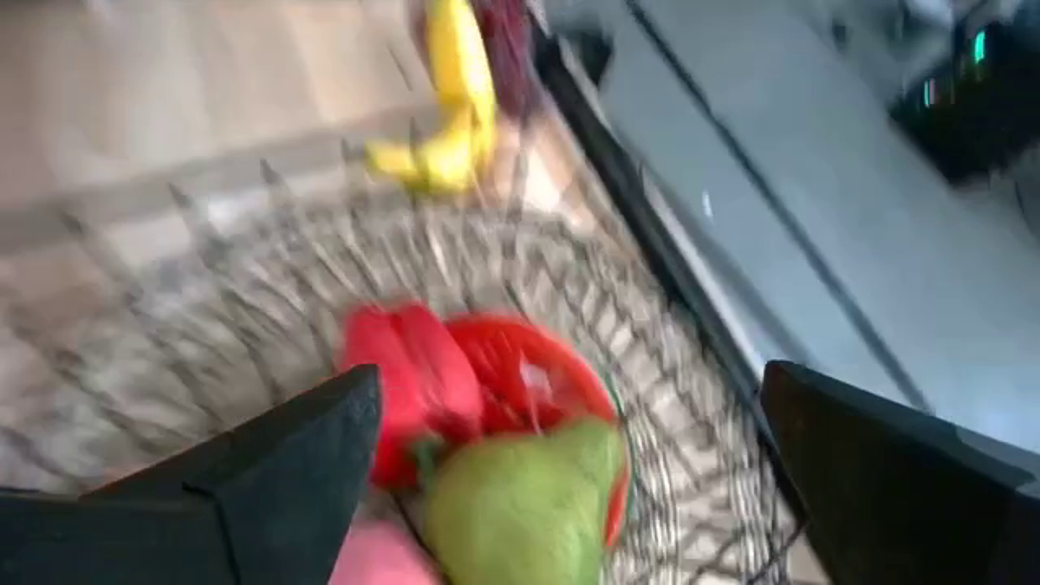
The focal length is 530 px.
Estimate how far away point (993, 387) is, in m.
1.676
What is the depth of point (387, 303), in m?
0.303
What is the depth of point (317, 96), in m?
0.368
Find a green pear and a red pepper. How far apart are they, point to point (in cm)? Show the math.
Green pear: pixel (522, 488), depth ~ 19.9 cm
Red pepper: pixel (398, 340), depth ~ 22.9 cm
Difference in the image plane ~ 7.6 cm
Depth difference = 22.9 - 19.9 = 3.0 cm
Distance = sqrt(difference in the image plane**2 + depth difference**2) = sqrt(7.6**2 + 3.0**2) = 8.2 cm
